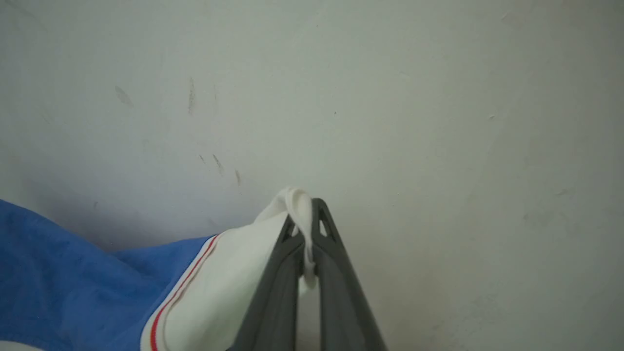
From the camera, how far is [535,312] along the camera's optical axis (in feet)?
0.801

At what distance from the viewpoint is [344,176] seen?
0.652 feet

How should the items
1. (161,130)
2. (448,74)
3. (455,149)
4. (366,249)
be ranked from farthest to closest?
(366,249) → (161,130) → (455,149) → (448,74)

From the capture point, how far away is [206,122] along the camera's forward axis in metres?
0.194

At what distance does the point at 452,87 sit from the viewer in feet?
0.518

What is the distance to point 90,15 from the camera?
167 mm

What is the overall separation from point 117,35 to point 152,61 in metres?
0.030

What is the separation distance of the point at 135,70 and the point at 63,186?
0.588ft

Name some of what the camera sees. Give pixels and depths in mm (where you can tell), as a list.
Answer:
- pale scuffed wall (390, 98): 166 mm
- garment (214, 287)

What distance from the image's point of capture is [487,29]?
14.0 centimetres

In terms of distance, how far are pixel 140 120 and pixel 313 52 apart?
0.155m

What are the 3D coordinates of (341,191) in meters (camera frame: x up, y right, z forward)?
(-0.015, 0.027, 0.206)

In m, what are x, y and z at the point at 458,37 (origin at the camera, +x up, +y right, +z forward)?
(0.083, 0.091, 0.145)

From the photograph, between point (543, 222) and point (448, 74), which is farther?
point (543, 222)

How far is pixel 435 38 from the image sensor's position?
0.147 meters

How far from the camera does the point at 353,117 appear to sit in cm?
17.6

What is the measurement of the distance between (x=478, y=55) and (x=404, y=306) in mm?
252

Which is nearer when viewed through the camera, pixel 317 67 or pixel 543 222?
pixel 317 67
